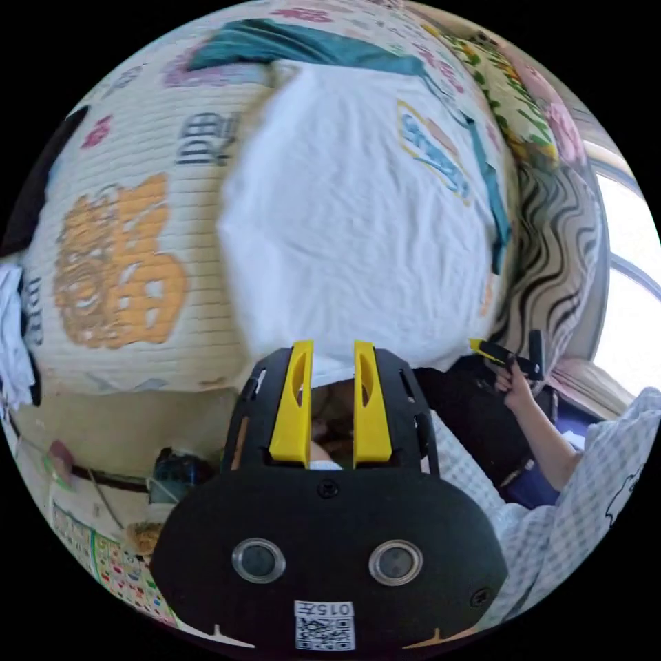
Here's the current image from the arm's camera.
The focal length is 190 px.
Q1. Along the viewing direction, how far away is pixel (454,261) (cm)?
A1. 33.2 cm

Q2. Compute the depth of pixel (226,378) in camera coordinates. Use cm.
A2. 20.9 cm

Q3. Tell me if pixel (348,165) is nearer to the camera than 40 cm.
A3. Yes

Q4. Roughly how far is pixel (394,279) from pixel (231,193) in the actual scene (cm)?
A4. 23.8 cm

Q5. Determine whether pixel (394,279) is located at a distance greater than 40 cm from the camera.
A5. No

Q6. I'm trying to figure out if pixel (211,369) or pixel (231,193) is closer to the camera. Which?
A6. Pixel (231,193)

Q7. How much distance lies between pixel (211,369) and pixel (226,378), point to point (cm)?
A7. 2.2 cm

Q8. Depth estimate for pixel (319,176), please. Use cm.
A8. 17.3 cm

